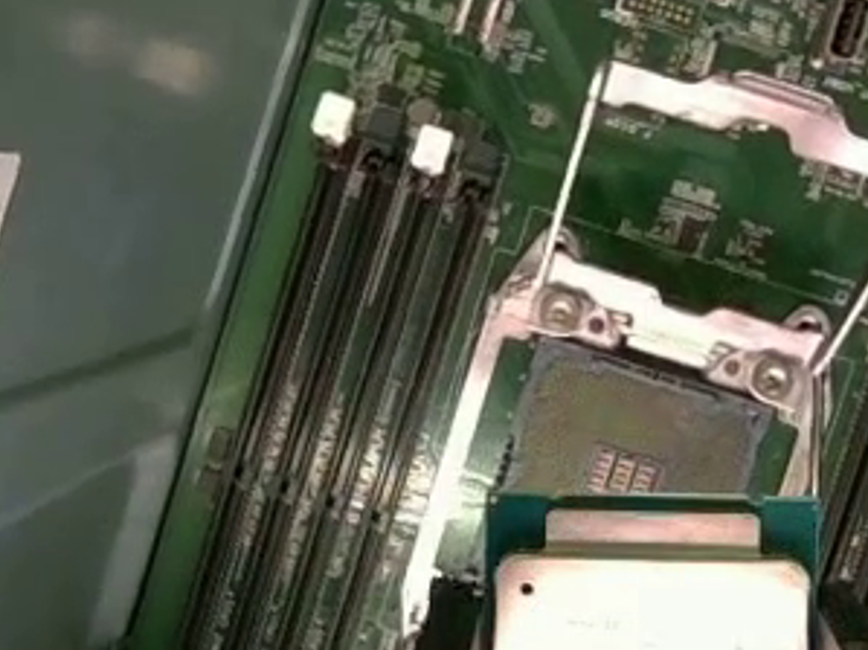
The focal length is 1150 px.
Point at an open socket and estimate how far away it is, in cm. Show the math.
Location: (637, 430)
Endpoints: (514, 413), (758, 462)
Size in pixels = √((758 − 514)² + (462 − 413)²) = 249 px
Physical size ≈ 5.3 cm
Distance = focal length × physical size ÷ size in pixels = 1150 × 5.3 ÷ 249 = 24.5 cm
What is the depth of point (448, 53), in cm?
24.6
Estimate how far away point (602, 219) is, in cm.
24.7
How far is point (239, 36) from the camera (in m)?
0.210
